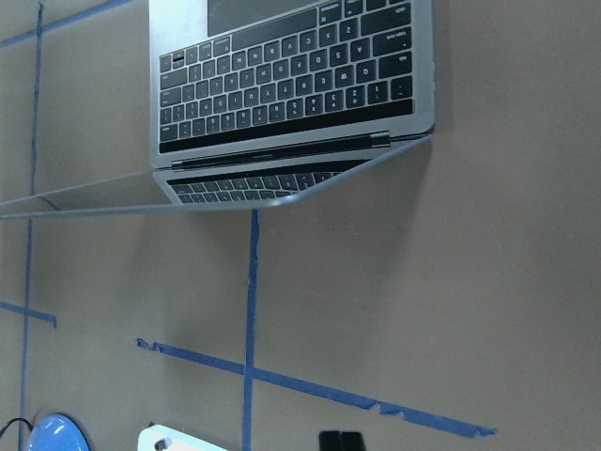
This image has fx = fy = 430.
Query: Could you check which is nearer to the camera, point (72, 163) or point (256, 47)?
Result: Point (256, 47)
Query: Measure the straight-line distance from point (72, 163) to point (231, 141). Answer in centimeters.
Result: 27.4 centimeters
Query: How far from the camera would you say point (220, 380) is, in centimeters?
Result: 42.3 centimeters
Query: Along the viewing direction, how far away is point (555, 405), in centimeters?
Result: 27.7 centimeters
Query: How far off is point (351, 390) from whoever took this picture, in centimeters?
Result: 35.1 centimeters
Query: Point (58, 85) — depth, in centimeters?
Result: 58.2 centimeters
